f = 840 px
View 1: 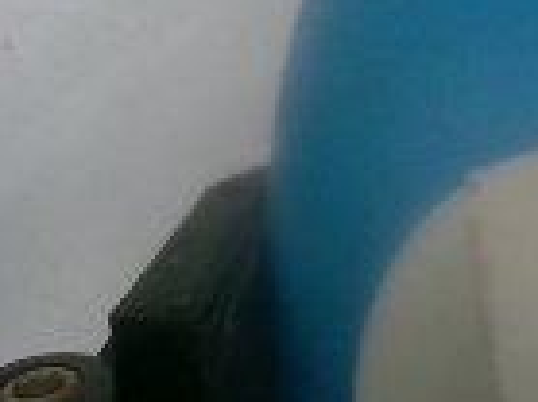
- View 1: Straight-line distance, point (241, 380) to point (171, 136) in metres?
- 0.211m.
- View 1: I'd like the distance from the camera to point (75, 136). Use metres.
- 0.292m.
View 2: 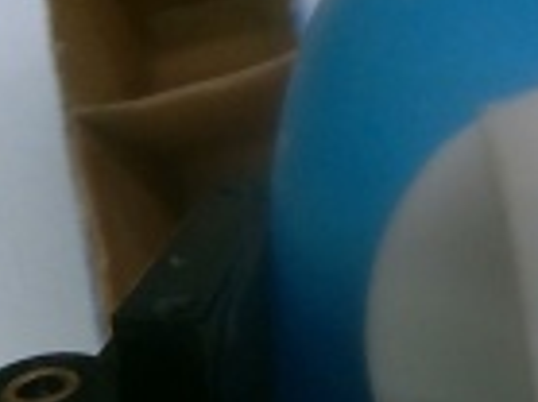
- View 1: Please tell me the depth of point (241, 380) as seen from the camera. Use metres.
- 0.080m.
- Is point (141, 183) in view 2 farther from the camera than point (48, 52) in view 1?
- Yes.
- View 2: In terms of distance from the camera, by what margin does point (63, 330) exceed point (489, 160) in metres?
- 0.469m.
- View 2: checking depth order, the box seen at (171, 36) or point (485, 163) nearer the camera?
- Point (485, 163).
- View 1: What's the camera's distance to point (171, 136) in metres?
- 0.286m.
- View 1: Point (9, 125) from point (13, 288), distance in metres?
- 0.053m.
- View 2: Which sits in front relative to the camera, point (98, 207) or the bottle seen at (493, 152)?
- The bottle seen at (493, 152).
